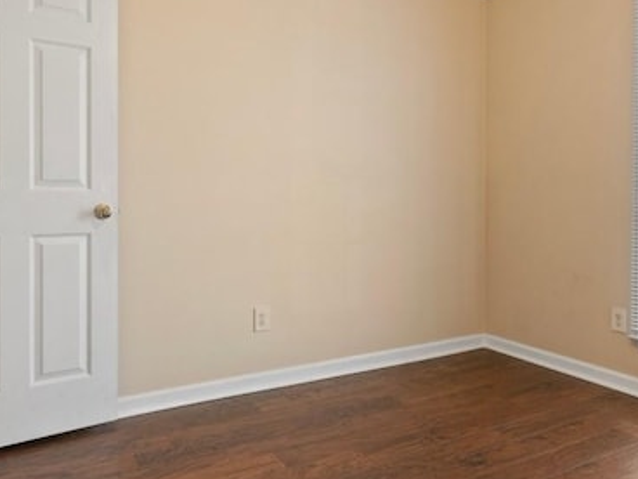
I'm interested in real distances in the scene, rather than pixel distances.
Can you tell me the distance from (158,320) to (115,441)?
1.86 ft

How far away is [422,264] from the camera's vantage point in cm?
356

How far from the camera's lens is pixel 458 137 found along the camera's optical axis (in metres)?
3.63

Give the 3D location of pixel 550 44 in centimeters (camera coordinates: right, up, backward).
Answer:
(141, 119, -319)

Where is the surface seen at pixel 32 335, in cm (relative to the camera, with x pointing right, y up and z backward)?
(-118, -39, -233)

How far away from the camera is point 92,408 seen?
2480 millimetres

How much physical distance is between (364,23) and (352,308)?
5.64 ft

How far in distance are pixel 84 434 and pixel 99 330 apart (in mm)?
448

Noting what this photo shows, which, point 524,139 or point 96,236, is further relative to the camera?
point 524,139

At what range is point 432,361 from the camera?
3.50 metres

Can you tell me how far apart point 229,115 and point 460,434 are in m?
1.89

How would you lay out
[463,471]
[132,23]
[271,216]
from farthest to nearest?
[271,216] > [132,23] > [463,471]

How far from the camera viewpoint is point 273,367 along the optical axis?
10.0 ft

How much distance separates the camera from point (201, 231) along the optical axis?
2.82m

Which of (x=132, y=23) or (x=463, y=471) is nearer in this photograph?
(x=463, y=471)

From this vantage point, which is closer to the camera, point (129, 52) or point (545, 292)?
point (129, 52)

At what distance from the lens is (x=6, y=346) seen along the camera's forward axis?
228 cm

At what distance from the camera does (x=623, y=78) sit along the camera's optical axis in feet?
9.26

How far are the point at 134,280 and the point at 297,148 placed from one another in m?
1.11

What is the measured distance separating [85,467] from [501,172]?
288 centimetres

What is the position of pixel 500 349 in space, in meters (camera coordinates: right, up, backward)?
(1.22, -0.73, -3.69)

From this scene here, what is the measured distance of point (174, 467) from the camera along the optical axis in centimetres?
220

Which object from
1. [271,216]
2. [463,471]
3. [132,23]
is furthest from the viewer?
[271,216]
